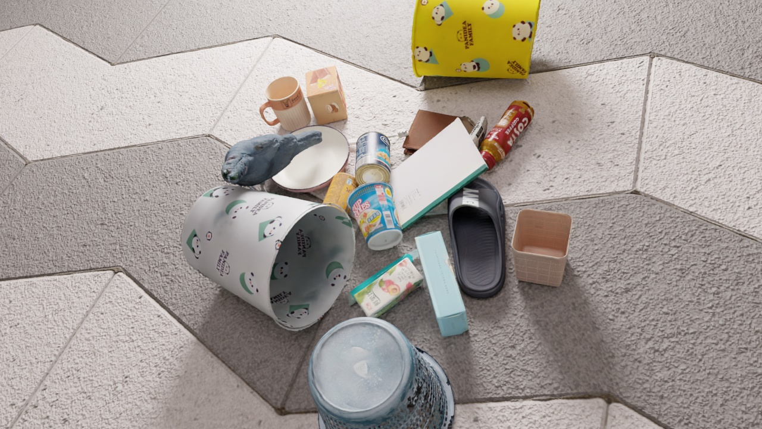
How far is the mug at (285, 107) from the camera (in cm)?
131.0
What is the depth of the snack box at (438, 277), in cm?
96.5
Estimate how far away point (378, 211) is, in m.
1.022
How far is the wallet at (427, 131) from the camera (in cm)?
121.2
